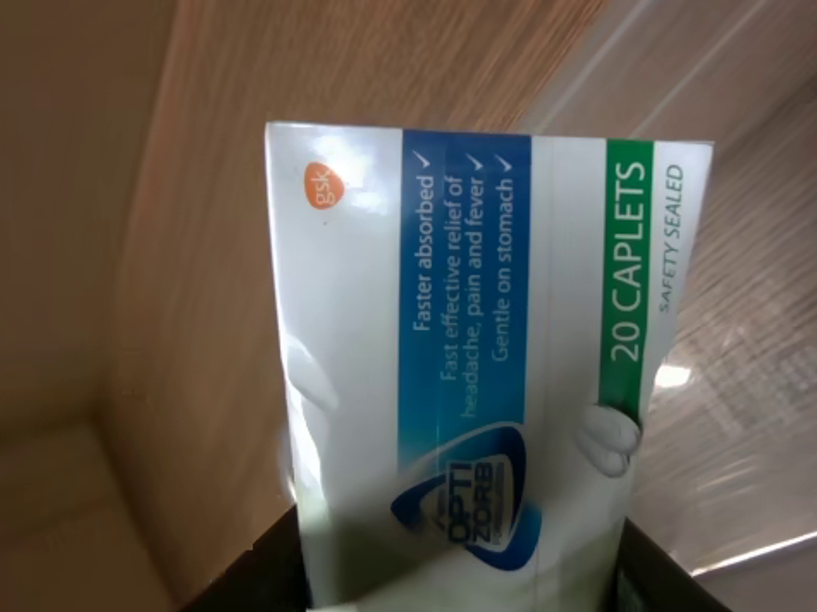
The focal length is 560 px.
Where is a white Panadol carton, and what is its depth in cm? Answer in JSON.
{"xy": [482, 251], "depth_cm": 6.6}
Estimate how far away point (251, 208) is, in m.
0.36
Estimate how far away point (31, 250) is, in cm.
46.1
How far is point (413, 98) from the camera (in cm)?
25.4
